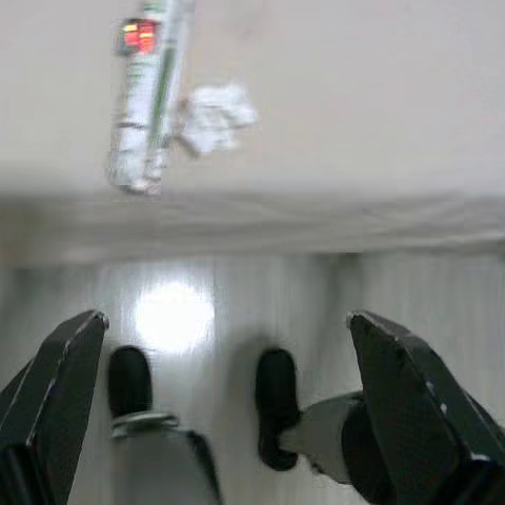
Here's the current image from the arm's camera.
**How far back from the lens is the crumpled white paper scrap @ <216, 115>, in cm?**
The depth is 27.5 centimeters.

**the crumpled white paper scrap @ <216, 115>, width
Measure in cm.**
Somewhere near 5.2 centimeters.

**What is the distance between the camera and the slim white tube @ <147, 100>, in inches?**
10.7 inches from the camera.

